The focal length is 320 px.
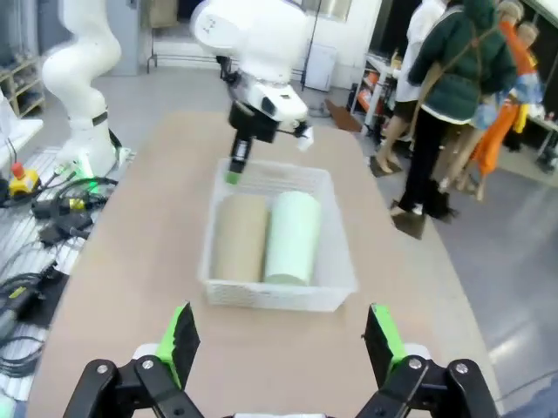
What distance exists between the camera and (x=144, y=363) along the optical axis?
89mm

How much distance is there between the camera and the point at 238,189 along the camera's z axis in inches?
25.68

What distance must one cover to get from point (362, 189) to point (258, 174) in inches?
10.49

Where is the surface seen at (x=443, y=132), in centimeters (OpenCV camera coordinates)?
(100.1, -53.8, 171.1)

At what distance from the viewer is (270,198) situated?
25.59 inches

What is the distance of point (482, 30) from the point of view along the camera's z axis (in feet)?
3.937

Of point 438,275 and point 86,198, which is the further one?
point 438,275

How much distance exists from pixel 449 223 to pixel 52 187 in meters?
2.372

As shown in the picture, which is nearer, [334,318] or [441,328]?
[334,318]

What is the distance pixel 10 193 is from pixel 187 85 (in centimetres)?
285.7

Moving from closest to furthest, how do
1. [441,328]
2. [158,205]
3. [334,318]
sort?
[334,318] → [158,205] → [441,328]

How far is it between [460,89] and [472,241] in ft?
3.773

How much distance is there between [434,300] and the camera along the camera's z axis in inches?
62.52

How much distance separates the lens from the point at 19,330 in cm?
45.3

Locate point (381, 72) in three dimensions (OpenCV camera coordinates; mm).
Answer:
(932, -1356, 2585)

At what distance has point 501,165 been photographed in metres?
3.186

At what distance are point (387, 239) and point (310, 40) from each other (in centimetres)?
359.0

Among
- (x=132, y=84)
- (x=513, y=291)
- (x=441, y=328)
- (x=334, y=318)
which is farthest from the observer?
(x=132, y=84)

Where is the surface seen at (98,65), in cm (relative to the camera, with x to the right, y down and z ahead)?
(-44.2, -37.7, 61.7)

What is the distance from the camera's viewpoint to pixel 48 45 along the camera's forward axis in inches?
124.35

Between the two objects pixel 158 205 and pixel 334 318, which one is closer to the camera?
pixel 334 318

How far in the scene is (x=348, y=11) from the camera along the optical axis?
319.2 centimetres

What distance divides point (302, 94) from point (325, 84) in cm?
39.2
